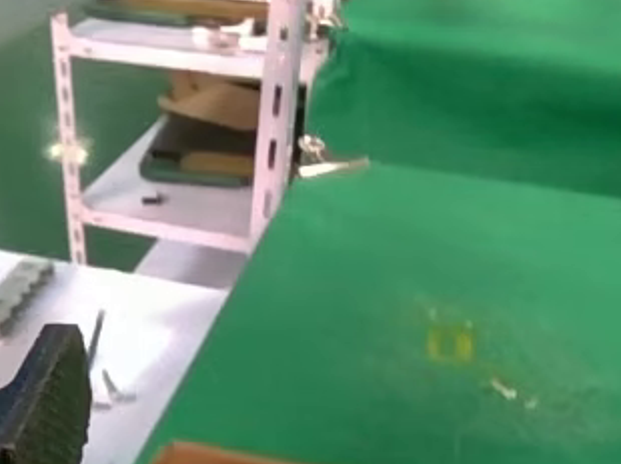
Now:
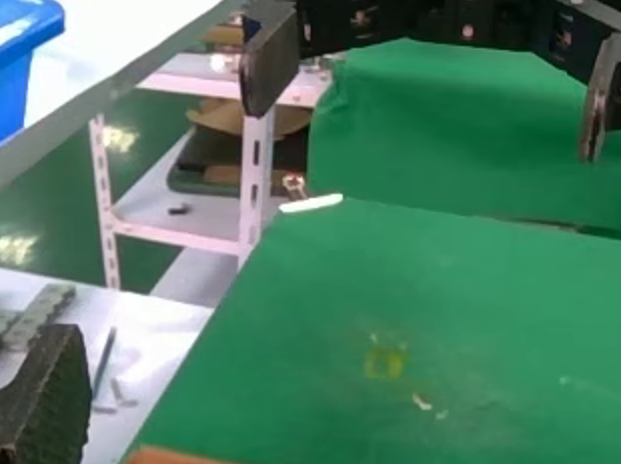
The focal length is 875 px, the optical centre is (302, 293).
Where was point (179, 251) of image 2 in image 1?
[153, 243]
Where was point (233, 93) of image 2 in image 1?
[221, 65]
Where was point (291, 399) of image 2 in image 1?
[345, 384]
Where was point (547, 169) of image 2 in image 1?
[566, 149]
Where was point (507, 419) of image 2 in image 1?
[611, 407]
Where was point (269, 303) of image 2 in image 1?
[301, 273]
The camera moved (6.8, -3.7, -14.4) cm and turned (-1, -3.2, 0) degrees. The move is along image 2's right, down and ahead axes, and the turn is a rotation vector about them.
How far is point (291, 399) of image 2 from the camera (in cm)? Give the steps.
Same point in image 1: (345, 384)
Lens distortion: small
Corrected for the turn = (345, 384) rotated by (1, 3.2, 0) degrees = (394, 369)
Disparity in x = 394 - 291 = 103 px
Pixels from centre = 394 - 302 = 92 px
Depth = (focal length × move right - pixels from centre × move ahead) / disparity = (875 × 6.8 - 92 × (-14.4)) / 103 = (5950 - (-1324.8)) / 103 = 7274.8 / 103 = 70.6 cm
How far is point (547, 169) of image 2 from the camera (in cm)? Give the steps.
Same point in image 1: (566, 149)
Lens distortion: small
Corrected for the turn = (566, 149) rotated by (1, 3.2, 0) degrees = (621, 130)
Disparity in x = 621 - 547 = 74 px
Pixels from centre = 621 - 302 = 319 px
Depth = (focal length × move right - pixels from centre × move ahead) / disparity = (875 × 6.8 - 319 × (-14.4)) / 74 = (5950 - (-4593.6)) / 74 = 10543.6 / 74 = 142.5 cm
